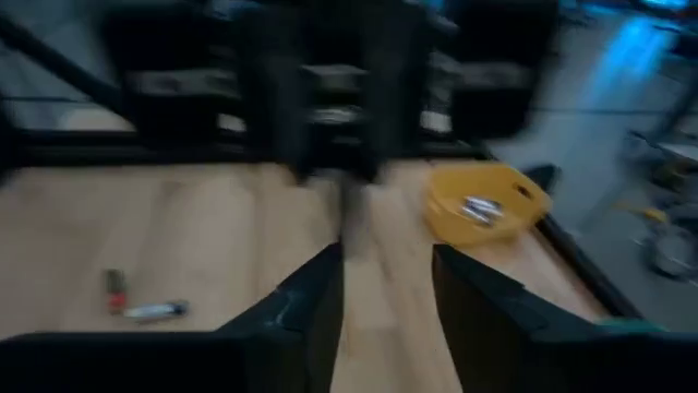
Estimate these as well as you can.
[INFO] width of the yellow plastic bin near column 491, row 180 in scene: 166 millimeters.
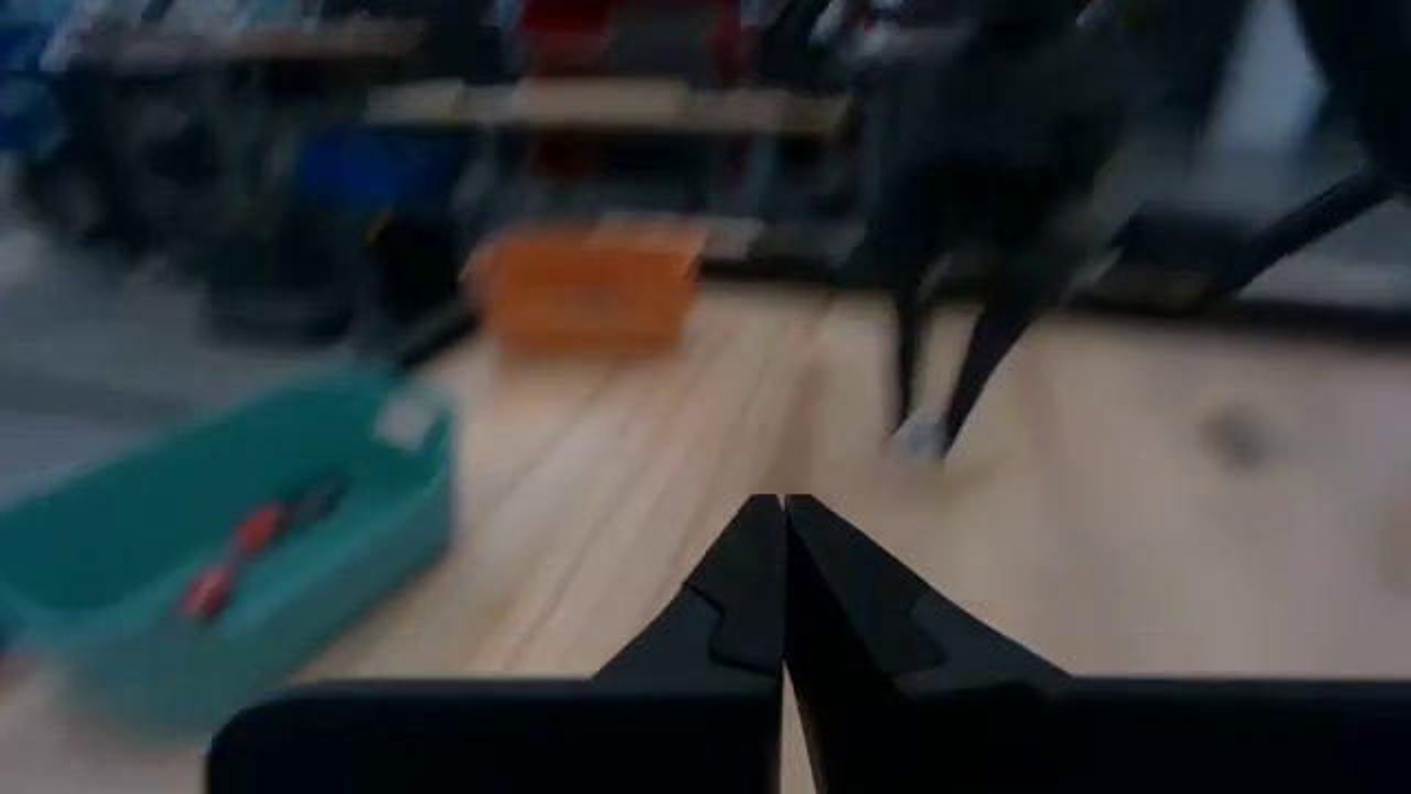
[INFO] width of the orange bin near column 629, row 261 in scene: 151 millimeters.
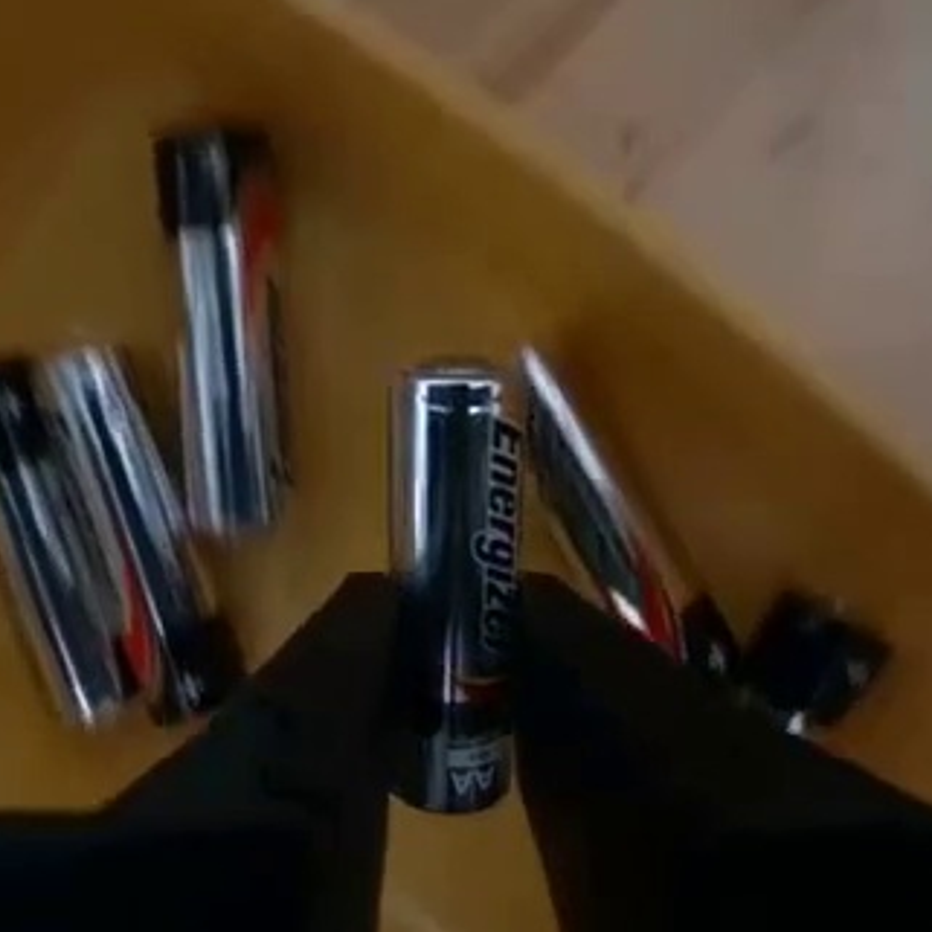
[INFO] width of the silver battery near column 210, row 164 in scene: 12 millimeters.
